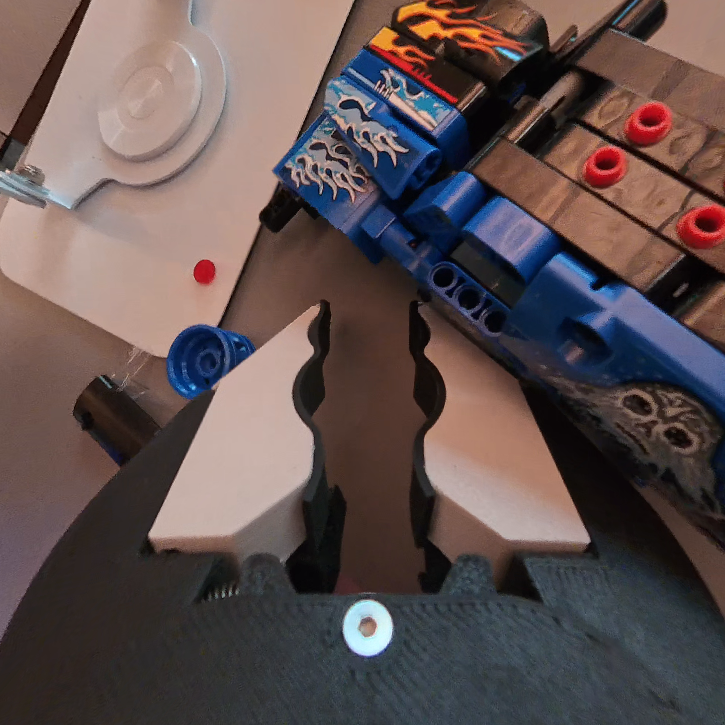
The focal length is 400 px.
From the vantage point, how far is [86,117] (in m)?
0.22

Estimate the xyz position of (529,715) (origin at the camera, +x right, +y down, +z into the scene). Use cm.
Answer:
(1.8, 3.7, 4.3)

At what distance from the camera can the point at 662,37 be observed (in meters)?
0.14

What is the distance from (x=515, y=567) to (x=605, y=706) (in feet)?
0.06

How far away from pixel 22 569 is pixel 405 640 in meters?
0.25

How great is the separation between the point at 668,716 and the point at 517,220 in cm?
6.4

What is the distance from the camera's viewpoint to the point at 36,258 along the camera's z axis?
0.22m

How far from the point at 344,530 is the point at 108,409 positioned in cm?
12.0

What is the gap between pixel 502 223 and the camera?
0.06m

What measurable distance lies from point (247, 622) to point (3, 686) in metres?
0.03

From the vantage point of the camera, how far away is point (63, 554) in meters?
0.06

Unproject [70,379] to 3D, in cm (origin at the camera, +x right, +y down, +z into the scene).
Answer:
(-15.0, 0.9, 21.0)

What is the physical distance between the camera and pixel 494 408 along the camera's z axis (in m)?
0.09

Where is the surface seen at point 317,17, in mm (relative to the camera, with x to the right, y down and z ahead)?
(-20, -158, 179)

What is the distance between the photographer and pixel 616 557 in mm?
61

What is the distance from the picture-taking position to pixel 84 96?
0.724ft

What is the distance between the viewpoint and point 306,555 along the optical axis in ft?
0.50
